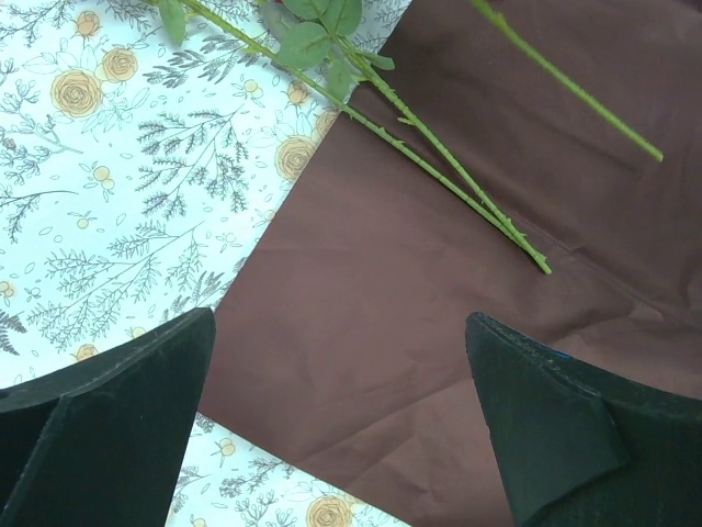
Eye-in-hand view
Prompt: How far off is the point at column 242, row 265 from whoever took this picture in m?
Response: 0.353 m.

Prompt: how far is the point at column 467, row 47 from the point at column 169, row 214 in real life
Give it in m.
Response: 0.290 m.

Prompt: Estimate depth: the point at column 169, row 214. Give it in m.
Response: 0.347 m.

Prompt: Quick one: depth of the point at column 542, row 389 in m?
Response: 0.093 m.

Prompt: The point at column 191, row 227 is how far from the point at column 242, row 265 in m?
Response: 0.051 m.

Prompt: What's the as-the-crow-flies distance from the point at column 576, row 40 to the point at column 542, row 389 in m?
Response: 0.403 m.

